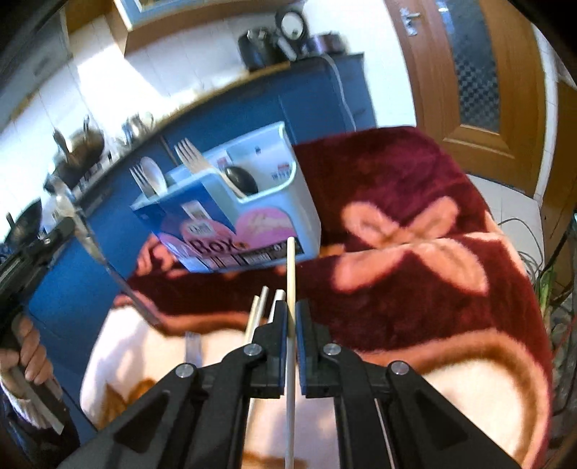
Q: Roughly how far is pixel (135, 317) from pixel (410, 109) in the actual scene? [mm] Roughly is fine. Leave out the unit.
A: 1551
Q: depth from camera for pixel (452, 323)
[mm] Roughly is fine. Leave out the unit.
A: 122
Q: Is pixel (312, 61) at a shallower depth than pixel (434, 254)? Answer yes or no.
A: No
